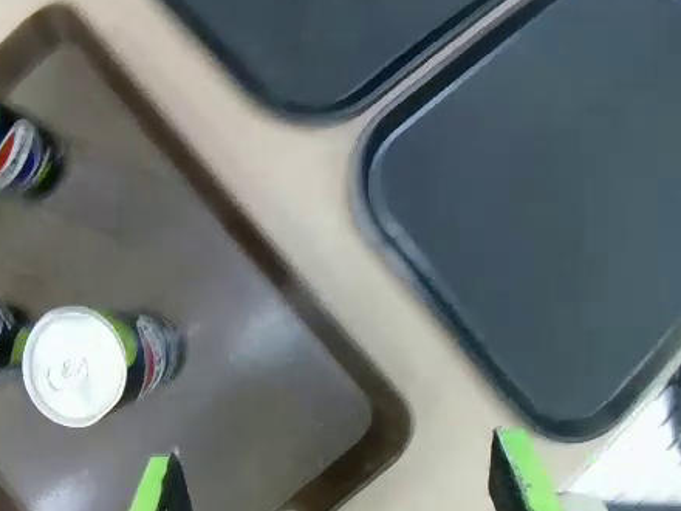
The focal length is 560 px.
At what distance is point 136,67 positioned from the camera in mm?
355

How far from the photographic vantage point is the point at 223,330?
0.34m

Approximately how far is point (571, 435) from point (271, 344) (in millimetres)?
215

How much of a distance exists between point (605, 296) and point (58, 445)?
394 millimetres

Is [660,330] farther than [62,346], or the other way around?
[660,330]

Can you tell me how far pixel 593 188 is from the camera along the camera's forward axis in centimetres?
36.3

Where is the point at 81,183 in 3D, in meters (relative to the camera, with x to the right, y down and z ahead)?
(-0.172, -0.051, 0.345)

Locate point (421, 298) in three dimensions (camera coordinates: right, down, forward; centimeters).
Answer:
(5.2, 2.7, 35.3)

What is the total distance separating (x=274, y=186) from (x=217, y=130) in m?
0.05

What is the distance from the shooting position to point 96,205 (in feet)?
1.13

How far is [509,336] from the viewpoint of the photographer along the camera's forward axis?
0.35 meters

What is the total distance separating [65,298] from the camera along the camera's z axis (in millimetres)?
340

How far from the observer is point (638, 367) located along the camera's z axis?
35.9 cm

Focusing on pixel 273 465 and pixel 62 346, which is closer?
pixel 62 346

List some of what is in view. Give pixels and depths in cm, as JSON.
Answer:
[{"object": "cans", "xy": [87, 366], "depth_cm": 22.4}]

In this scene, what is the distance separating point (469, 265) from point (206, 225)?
0.17 m

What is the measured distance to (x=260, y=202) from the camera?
1.158 feet
